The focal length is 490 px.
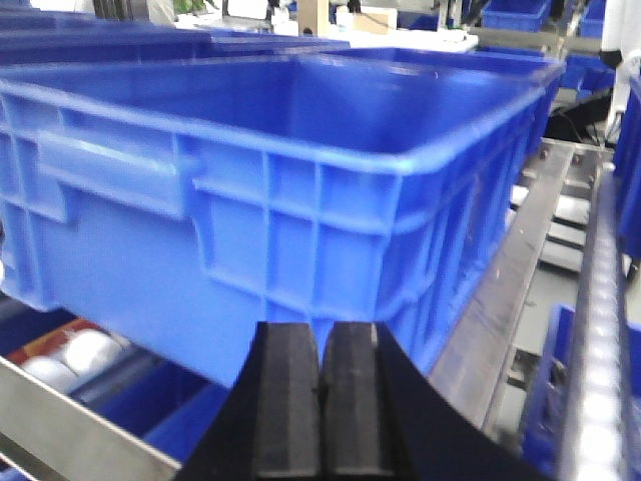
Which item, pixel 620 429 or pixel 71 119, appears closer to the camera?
pixel 71 119

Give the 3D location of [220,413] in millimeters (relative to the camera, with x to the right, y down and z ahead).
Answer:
(-16, 31, 84)

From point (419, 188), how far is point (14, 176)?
0.257m

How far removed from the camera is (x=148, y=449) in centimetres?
24.9

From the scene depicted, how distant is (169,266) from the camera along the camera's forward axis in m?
0.279

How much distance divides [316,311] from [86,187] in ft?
0.454

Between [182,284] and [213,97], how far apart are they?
0.319 meters

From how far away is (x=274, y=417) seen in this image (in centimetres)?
8.2

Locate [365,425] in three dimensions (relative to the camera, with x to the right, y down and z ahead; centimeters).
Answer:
(0.7, 3.2, 8.3)

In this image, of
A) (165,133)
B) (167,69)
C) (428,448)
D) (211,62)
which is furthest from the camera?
(211,62)

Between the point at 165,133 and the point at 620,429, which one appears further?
the point at 620,429

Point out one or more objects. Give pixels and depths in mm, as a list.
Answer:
- blue bin [300, 170]: 213 mm

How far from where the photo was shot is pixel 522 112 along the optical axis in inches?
16.68

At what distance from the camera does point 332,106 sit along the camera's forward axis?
25.97 inches

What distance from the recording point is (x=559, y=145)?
3.159ft

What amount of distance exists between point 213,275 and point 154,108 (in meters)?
0.271

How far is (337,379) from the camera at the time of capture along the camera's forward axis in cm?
9.3

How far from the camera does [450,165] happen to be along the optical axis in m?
0.247
